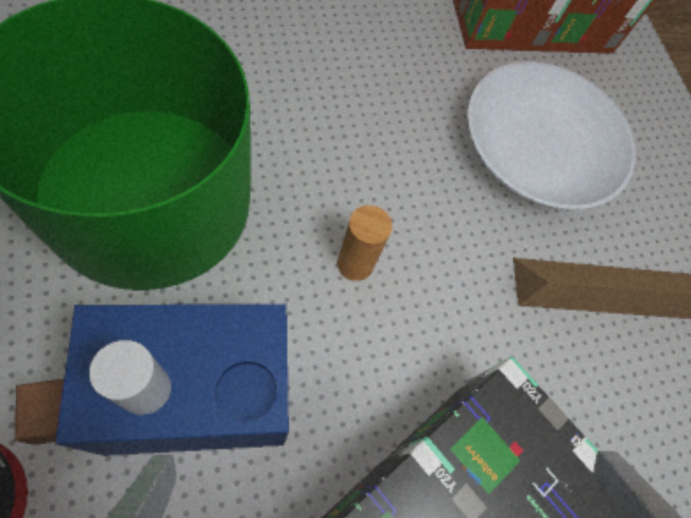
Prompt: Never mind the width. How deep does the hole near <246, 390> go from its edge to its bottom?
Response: Approx. 0.6cm.

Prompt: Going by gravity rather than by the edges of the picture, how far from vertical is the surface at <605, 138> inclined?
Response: Approx. 45 deg.

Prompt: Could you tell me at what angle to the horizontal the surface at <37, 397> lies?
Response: Approx. 0 deg.

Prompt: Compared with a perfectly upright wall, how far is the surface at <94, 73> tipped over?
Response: Approx. 1 deg.

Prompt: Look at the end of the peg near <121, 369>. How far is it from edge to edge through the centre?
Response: Approx. 2.2cm.

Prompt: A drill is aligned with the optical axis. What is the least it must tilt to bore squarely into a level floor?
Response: Approx. 26 deg.

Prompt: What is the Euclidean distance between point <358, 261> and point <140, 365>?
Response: Approx. 15.0cm.

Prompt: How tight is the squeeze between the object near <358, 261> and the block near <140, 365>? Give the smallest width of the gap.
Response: Approx. 5.9cm.

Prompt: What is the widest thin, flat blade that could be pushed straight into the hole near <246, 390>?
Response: Approx. 2.7cm.

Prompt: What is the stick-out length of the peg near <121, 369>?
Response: Approx. 3.9cm.

